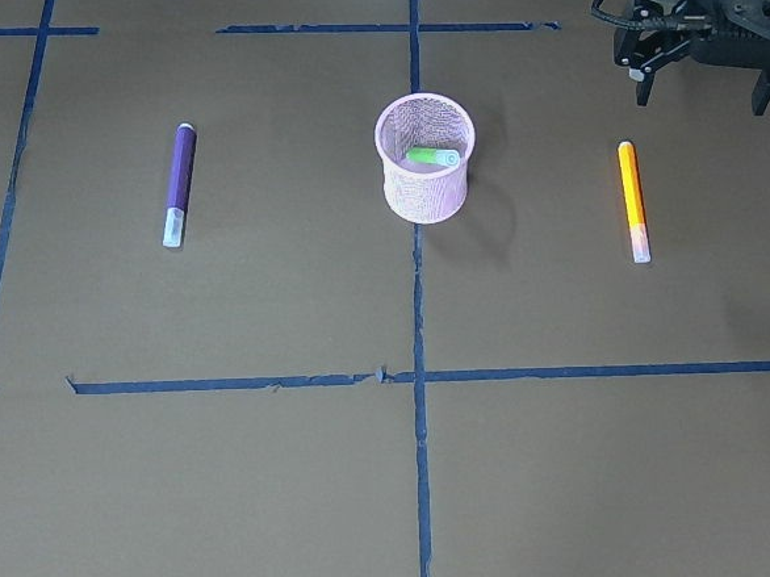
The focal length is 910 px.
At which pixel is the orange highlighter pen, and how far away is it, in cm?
(634, 193), 91.4 cm
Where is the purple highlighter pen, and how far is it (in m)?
(184, 142), 0.917 m
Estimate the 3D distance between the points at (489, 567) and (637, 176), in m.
0.408
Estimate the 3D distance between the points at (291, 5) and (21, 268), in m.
0.396
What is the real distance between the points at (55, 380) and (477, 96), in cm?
49.6
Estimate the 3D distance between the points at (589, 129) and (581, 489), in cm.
37.6
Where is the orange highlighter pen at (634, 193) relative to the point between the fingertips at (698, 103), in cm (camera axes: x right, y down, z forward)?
-1.9, 5.6, 19.2
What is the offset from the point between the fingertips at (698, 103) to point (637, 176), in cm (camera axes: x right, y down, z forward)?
-1.4, 3.8, 20.0
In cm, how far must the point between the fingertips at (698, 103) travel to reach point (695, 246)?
21.9
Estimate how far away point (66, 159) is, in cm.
91.1
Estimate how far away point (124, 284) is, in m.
0.855
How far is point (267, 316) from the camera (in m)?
0.852
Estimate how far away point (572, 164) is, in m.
0.932
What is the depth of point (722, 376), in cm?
84.8
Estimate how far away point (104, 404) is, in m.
0.811
